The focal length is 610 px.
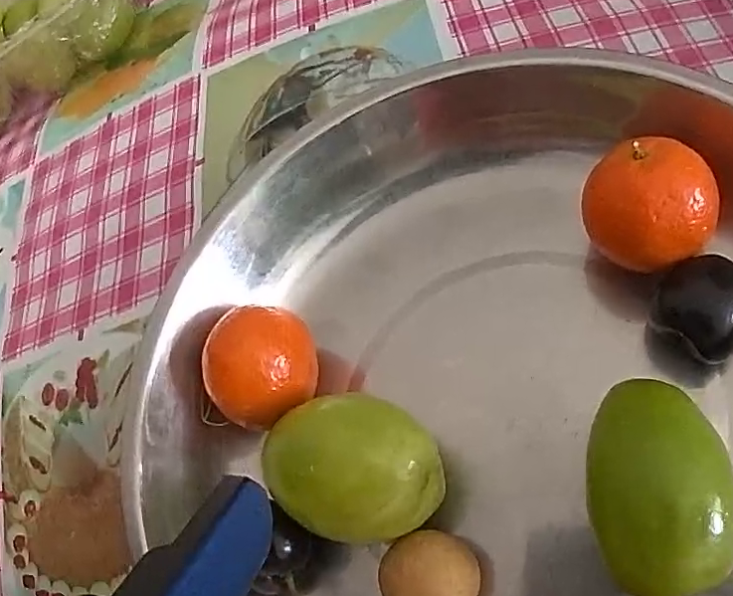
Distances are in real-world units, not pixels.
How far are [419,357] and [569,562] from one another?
0.078 metres

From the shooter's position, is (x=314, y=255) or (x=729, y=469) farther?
(x=314, y=255)

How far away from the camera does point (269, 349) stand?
6.83 inches

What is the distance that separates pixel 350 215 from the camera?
21.2 centimetres

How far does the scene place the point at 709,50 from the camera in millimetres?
204

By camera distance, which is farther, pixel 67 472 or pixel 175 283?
pixel 67 472

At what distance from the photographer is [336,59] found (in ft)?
0.877

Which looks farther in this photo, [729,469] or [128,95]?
[128,95]

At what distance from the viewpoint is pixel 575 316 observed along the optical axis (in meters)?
0.178

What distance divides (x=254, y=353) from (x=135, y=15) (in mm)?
294

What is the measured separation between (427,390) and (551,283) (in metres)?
0.052

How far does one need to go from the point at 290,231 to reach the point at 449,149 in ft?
0.201

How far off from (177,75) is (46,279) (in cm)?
12.5

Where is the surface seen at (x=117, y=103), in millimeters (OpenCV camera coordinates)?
(-147, -107, 316)

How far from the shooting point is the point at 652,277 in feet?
0.571

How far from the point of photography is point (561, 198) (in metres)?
0.195

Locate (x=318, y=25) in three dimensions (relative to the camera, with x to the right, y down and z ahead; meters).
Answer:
(-0.029, -0.134, 0.283)

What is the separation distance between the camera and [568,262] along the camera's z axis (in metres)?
0.186

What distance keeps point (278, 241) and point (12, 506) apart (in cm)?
17.4

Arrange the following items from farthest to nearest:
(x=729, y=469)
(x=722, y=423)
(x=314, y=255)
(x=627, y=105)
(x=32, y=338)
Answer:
(x=32, y=338)
(x=314, y=255)
(x=627, y=105)
(x=722, y=423)
(x=729, y=469)

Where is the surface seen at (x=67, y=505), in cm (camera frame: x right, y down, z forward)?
(-12.7, 8.1, 21.9)

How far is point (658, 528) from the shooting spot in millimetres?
116

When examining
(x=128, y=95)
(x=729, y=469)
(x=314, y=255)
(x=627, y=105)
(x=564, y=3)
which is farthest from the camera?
(x=128, y=95)
